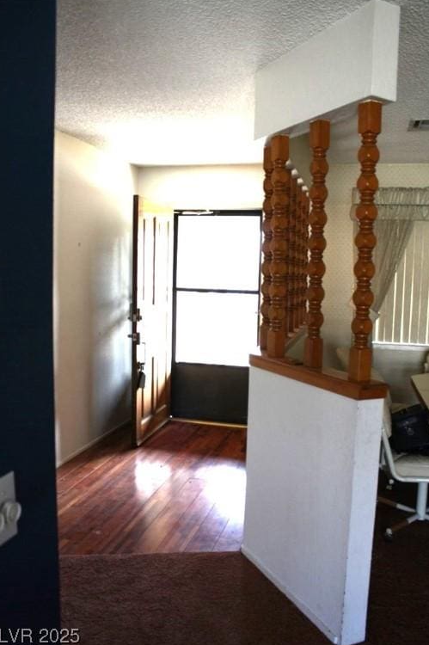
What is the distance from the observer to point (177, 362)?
5200 mm

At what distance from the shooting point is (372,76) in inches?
73.3

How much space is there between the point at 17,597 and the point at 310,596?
1516 millimetres

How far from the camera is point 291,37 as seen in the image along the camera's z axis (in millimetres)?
2134

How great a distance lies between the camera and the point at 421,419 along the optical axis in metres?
3.02

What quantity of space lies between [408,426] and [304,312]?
117 cm

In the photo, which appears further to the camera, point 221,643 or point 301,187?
point 301,187

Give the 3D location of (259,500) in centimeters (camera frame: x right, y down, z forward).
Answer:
(22, 87, 252)

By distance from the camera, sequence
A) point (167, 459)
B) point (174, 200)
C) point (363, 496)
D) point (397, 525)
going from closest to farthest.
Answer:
point (363, 496) → point (397, 525) → point (167, 459) → point (174, 200)

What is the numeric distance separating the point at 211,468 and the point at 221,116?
2497 millimetres

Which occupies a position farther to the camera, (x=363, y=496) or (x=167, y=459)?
(x=167, y=459)

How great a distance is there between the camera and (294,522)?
2.26 metres

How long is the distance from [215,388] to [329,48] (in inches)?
139

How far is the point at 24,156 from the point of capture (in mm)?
969

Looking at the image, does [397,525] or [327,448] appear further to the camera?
[397,525]

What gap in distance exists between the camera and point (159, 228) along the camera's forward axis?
464 cm

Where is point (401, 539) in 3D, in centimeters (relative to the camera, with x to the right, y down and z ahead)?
(104, 121, 290)

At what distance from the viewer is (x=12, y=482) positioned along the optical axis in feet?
3.19

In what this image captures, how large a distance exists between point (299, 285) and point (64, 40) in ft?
6.01

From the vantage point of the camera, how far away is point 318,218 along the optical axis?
2144mm

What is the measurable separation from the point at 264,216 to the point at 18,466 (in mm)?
1967

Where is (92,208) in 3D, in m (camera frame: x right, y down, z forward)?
(-0.99, -0.92, 4.20)

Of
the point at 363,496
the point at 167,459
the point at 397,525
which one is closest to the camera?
the point at 363,496
